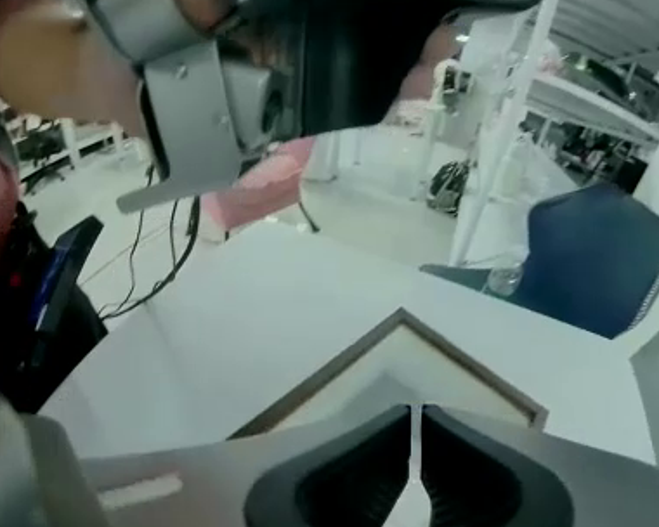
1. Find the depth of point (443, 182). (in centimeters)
189.0 centimeters
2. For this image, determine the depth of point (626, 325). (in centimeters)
29.9 centimeters
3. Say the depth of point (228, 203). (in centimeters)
115.6 centimeters
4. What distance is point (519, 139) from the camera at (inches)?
27.0 inches
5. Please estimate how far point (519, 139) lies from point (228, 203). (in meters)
1.158 meters
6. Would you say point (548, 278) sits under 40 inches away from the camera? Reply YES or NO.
YES
